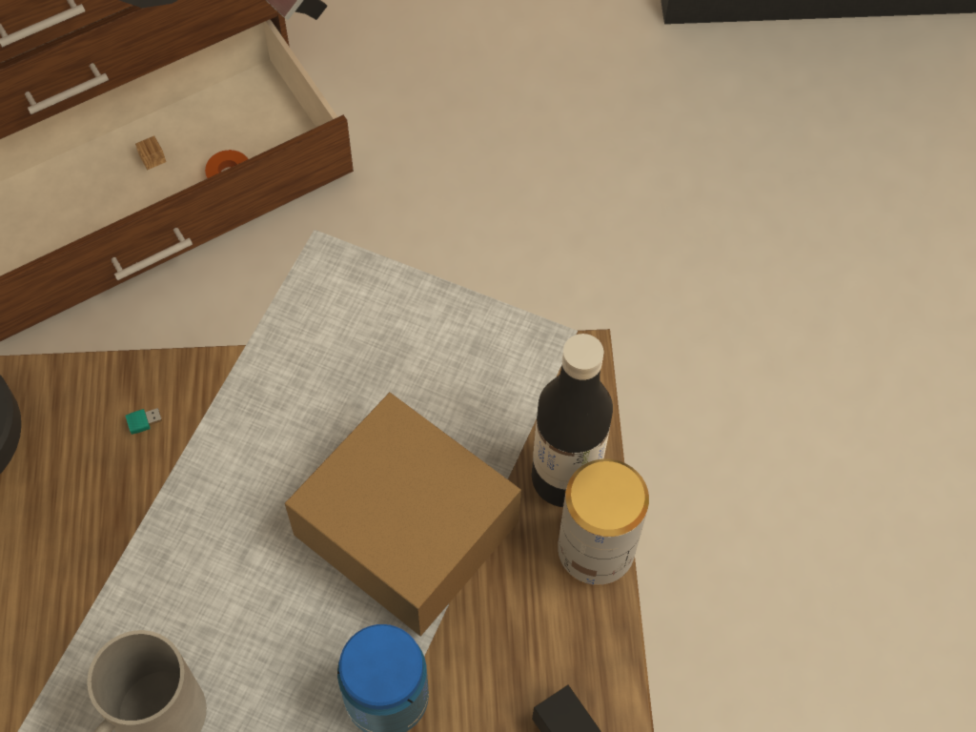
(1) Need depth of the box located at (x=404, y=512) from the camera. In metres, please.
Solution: about 1.19 m
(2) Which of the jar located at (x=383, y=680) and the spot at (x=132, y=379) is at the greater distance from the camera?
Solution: the spot at (x=132, y=379)
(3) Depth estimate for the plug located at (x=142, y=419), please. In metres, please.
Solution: about 1.30 m
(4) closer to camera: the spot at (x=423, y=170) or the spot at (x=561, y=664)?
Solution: the spot at (x=561, y=664)
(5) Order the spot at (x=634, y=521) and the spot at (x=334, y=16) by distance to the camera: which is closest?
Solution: the spot at (x=634, y=521)
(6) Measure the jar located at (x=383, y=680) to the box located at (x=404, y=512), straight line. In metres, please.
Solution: about 0.15 m
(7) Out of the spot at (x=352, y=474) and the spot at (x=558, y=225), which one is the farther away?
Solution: the spot at (x=558, y=225)
